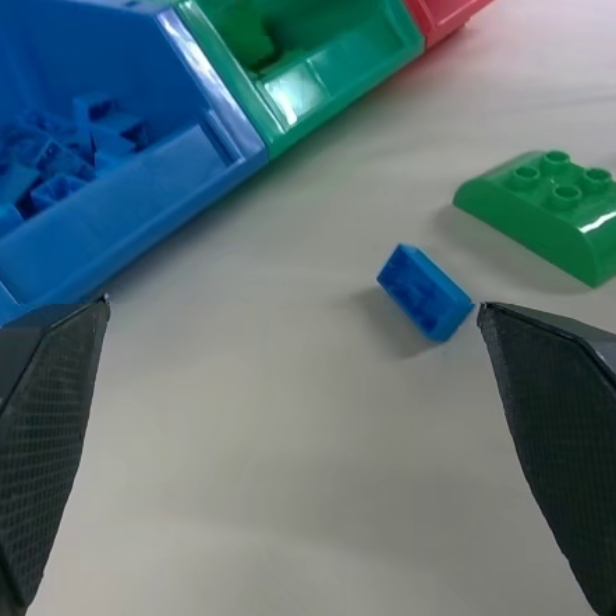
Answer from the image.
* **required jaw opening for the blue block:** 1.7 centimetres.
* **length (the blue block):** 3.1 centimetres.
